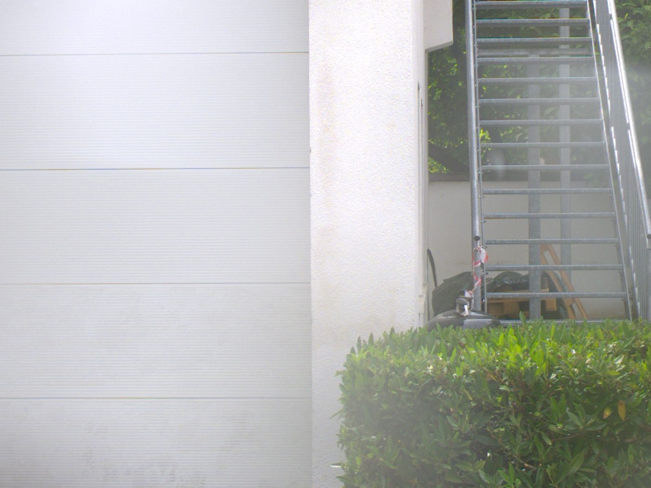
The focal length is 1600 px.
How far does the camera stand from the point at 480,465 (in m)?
5.78

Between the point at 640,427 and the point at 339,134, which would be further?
the point at 339,134

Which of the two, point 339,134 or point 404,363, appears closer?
point 404,363

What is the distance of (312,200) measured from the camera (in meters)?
8.51

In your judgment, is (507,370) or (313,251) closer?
(507,370)

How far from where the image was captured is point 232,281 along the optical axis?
8.53 meters

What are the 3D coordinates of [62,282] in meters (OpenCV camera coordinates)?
(-1.41, 0.20, 8.62)

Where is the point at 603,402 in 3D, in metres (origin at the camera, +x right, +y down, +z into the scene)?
(0.99, 0.56, 5.71)

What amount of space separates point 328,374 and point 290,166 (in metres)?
1.25

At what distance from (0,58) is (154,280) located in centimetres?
145

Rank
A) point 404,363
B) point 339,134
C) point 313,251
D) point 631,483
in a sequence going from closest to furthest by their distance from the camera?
1. point 631,483
2. point 404,363
3. point 339,134
4. point 313,251

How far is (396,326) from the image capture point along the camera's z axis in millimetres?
7757

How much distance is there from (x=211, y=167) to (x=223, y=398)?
4.04ft

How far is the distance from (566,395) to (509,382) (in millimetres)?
210

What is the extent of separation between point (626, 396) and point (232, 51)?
11.8 feet

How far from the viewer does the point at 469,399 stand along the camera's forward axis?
577 centimetres

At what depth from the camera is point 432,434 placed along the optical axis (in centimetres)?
584

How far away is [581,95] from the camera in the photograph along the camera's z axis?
1631 cm

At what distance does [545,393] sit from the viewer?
18.7 ft

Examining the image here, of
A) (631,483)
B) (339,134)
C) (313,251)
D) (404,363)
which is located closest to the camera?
(631,483)

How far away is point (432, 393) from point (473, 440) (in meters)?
0.23

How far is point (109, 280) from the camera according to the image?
8.59m

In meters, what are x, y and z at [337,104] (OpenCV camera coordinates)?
(0.06, -0.67, 7.76)
